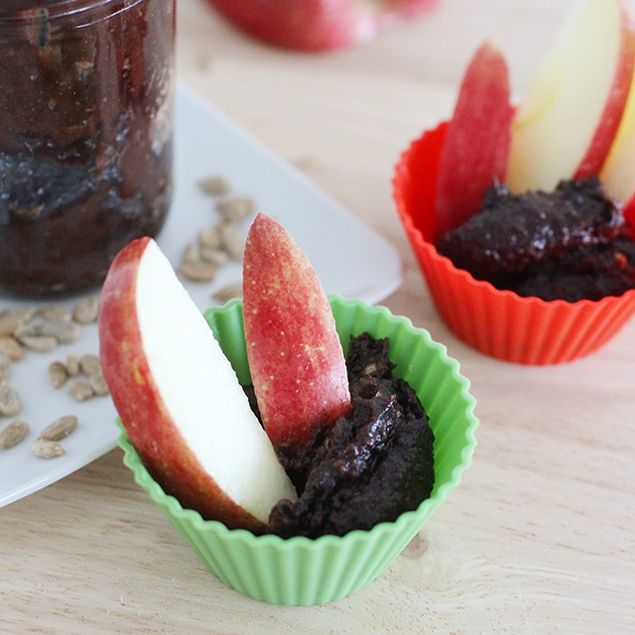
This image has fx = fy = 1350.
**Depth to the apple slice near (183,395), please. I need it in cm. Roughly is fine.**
25cm

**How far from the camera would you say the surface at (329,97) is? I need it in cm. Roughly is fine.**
45cm

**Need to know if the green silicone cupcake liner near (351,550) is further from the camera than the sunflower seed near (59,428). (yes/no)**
no

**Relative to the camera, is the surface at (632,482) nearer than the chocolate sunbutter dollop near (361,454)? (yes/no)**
no

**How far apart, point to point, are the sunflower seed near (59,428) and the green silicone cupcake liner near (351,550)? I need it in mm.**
81mm

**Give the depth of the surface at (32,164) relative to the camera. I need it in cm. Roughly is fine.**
30cm

